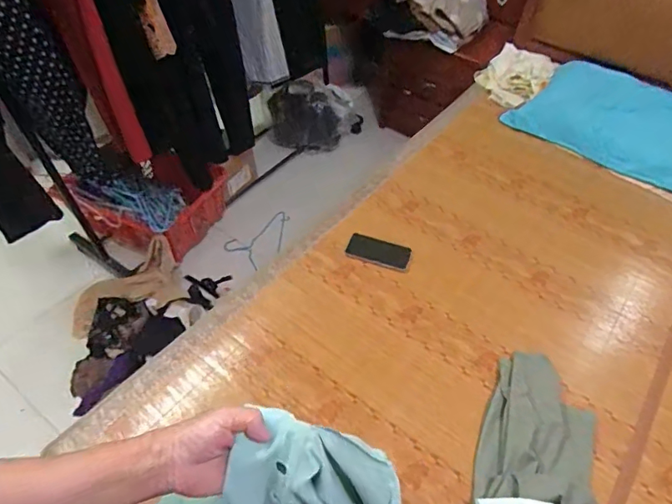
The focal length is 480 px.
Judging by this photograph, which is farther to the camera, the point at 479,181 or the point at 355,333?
the point at 479,181

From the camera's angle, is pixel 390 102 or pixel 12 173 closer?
pixel 12 173

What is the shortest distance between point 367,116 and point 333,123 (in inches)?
11.20

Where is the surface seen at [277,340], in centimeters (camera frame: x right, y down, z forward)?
(-12.6, 19.5, 107.1)

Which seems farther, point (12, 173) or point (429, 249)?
point (12, 173)

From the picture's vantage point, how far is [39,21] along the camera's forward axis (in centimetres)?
103.2

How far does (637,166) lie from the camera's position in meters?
1.380

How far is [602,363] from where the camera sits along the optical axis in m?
1.005

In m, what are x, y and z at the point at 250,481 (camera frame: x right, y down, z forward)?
(-0.084, 0.229, 0.489)

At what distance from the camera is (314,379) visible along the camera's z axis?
101.1cm

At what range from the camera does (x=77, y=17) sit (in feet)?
3.467

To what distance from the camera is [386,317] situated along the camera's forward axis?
1106mm

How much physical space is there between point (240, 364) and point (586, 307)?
804mm

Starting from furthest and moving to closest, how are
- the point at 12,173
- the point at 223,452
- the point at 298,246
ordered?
the point at 12,173, the point at 298,246, the point at 223,452

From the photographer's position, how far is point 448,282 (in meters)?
1.147

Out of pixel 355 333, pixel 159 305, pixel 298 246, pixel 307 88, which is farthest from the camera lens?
pixel 307 88

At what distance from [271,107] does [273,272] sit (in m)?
1.123

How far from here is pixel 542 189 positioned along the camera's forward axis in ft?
4.468

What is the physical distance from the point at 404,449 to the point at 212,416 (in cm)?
54.5

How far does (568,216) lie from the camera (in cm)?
129.5

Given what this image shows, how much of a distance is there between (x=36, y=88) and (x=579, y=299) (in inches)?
53.34

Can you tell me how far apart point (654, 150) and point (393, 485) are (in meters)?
1.333

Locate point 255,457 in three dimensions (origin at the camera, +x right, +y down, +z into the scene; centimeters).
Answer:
(-7.9, 20.4, 48.5)
